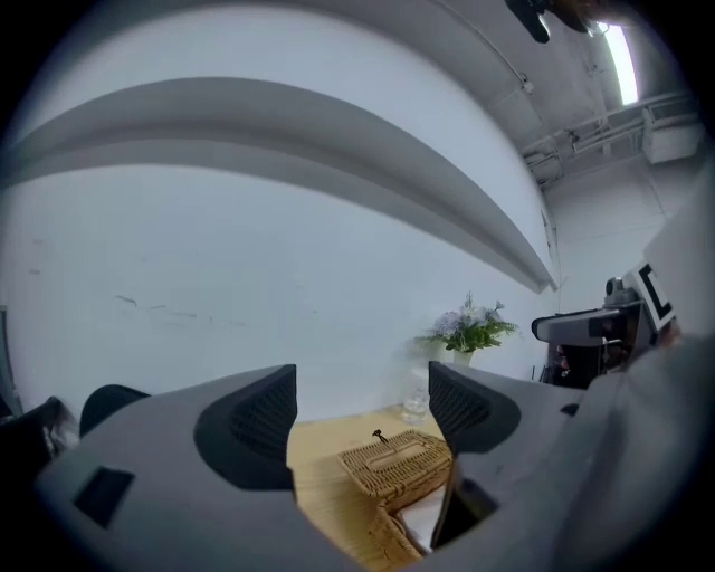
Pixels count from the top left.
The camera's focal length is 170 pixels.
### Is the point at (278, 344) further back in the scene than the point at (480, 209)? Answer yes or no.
No.

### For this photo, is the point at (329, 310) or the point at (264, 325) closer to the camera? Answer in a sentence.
The point at (264, 325) is nearer the lens.

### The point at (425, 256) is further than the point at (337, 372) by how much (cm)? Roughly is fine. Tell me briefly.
15cm, approximately.

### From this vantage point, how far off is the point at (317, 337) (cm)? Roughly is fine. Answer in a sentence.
That's 37cm.

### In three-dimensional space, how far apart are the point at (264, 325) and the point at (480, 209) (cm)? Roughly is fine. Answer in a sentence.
It's about 83cm.

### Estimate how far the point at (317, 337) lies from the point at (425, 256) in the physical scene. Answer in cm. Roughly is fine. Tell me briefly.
~41cm

